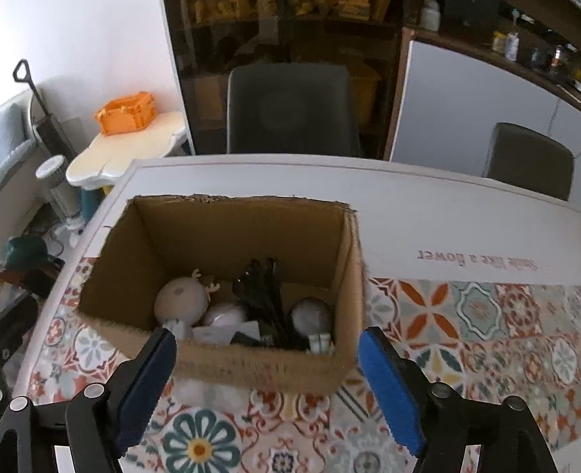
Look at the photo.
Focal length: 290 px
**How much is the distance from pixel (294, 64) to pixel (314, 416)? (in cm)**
84.7 cm

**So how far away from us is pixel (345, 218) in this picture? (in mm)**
273 mm

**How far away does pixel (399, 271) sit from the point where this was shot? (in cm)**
40.2 cm

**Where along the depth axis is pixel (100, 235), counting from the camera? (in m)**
0.453 m

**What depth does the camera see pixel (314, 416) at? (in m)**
0.272 m

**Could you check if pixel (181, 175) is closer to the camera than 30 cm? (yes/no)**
no

